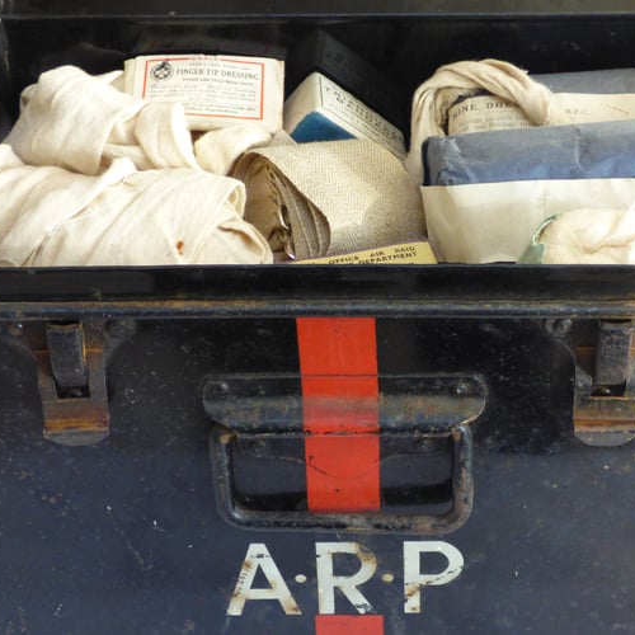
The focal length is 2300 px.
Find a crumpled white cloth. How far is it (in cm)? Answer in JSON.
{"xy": [108, 183], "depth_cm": 88.3}
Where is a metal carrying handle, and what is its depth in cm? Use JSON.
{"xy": [396, 462], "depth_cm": 85.3}
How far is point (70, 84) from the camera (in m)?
0.939
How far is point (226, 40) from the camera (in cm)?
99.8
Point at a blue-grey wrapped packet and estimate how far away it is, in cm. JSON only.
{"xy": [563, 153], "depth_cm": 91.2}
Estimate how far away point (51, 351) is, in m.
0.825
